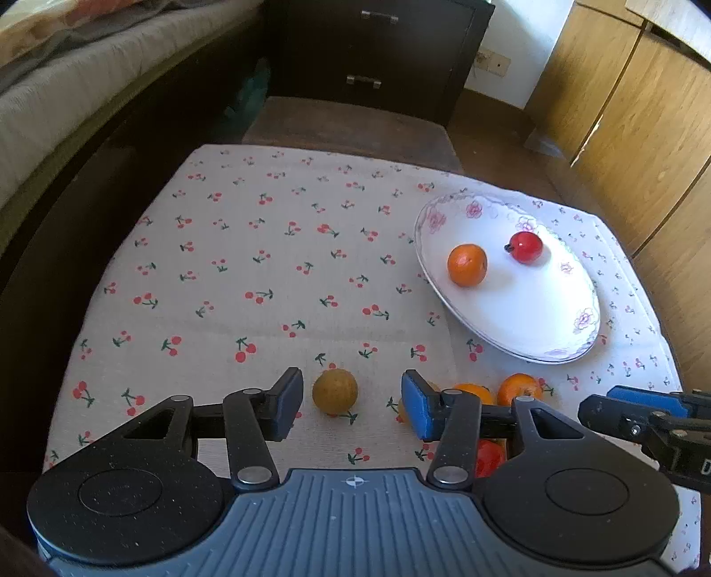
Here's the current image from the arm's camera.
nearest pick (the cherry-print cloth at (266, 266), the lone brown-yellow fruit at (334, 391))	the lone brown-yellow fruit
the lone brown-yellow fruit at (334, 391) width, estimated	25 millimetres
